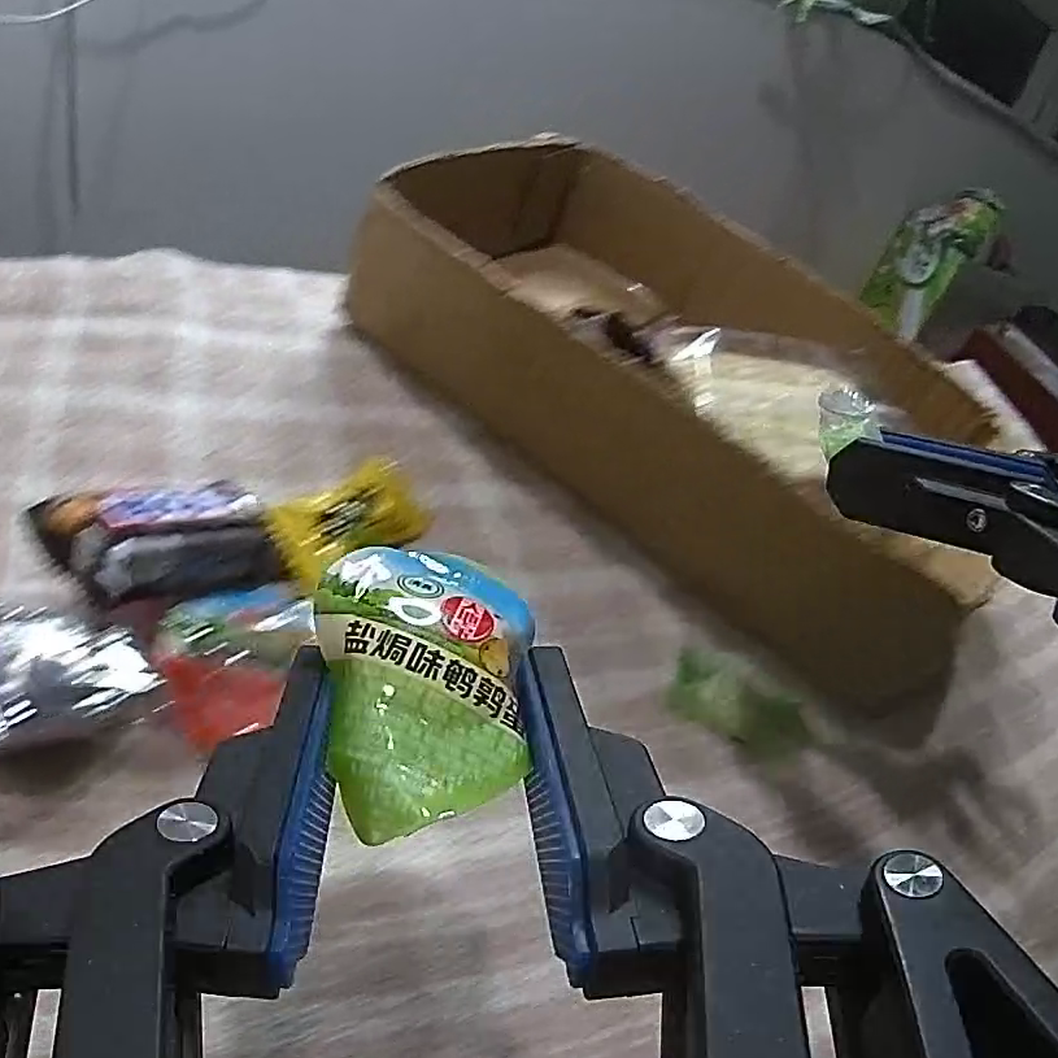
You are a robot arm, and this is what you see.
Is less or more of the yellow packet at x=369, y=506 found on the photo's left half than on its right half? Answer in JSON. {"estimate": "more"}
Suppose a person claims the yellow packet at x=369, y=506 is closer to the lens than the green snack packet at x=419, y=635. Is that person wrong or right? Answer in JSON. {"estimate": "wrong"}
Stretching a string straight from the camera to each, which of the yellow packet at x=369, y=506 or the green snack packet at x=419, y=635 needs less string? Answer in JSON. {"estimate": "the green snack packet"}
